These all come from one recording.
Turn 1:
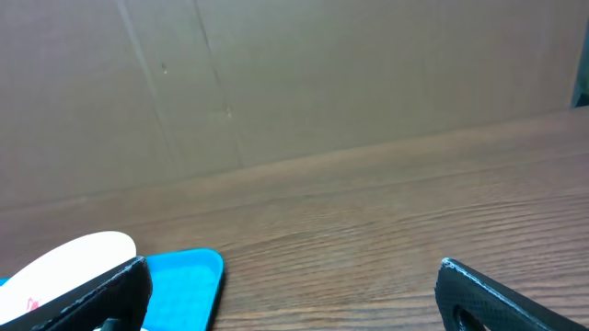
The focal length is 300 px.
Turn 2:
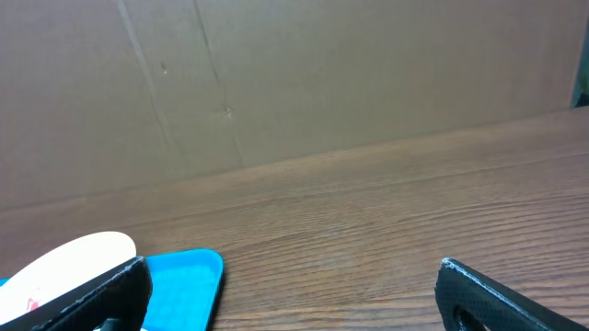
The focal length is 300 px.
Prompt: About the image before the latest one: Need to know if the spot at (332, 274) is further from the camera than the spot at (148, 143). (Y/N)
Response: N.

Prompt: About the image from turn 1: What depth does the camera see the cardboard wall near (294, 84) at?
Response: About 0.568 m.

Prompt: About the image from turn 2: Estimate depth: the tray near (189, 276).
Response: About 0.375 m.

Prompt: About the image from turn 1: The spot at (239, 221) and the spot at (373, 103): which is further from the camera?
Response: The spot at (373, 103).

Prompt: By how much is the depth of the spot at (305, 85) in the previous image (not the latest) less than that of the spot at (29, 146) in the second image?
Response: 0.094 m.

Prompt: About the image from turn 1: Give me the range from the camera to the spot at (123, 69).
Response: About 0.572 m.

